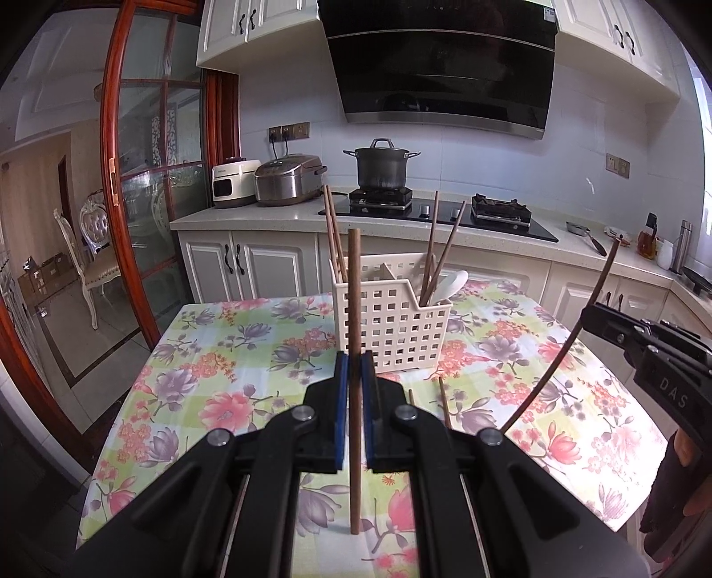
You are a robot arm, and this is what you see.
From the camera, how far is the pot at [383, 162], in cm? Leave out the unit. 90.3
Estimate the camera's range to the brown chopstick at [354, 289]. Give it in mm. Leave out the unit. 129
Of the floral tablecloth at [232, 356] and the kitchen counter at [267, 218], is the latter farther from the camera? yes
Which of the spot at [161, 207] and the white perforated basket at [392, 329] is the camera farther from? spot at [161, 207]
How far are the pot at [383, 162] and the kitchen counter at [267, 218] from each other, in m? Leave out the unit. 0.455
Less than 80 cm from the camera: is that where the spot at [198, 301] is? no
